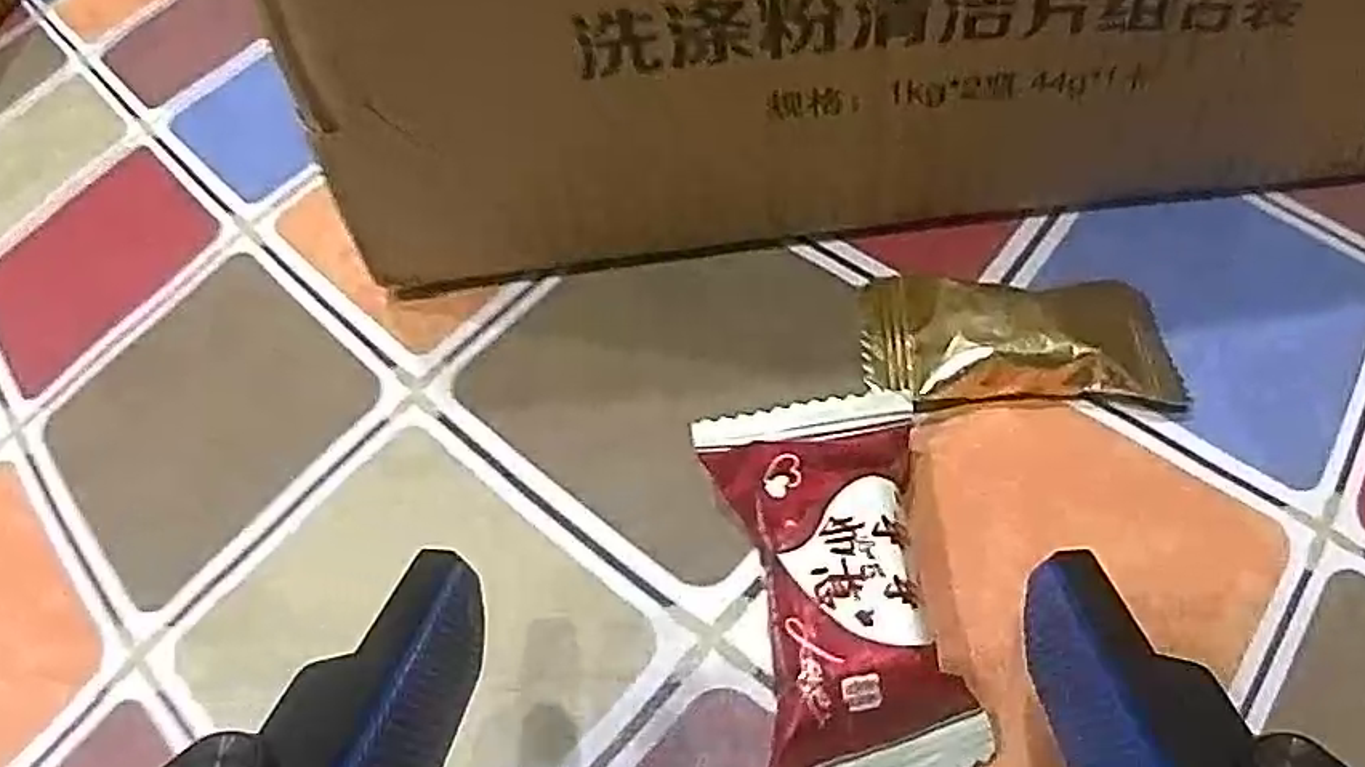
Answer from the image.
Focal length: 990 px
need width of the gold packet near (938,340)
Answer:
0.019 m
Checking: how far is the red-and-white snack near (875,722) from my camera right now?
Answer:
0.123 m
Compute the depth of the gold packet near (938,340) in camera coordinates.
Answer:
0.168 m
